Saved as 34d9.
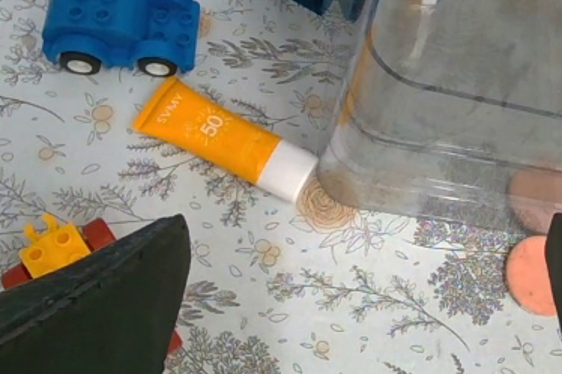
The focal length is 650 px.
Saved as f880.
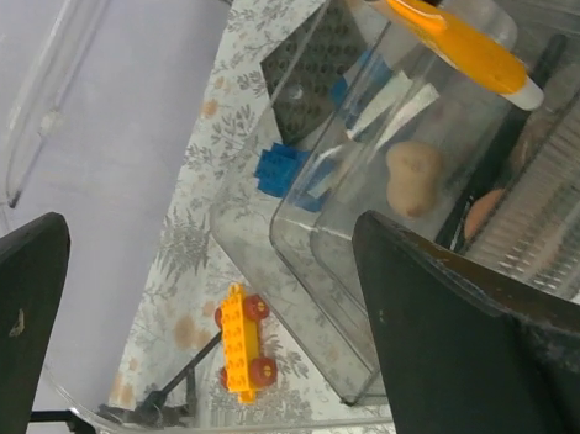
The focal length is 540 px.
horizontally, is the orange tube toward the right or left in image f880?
right
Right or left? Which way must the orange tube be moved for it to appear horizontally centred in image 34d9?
right
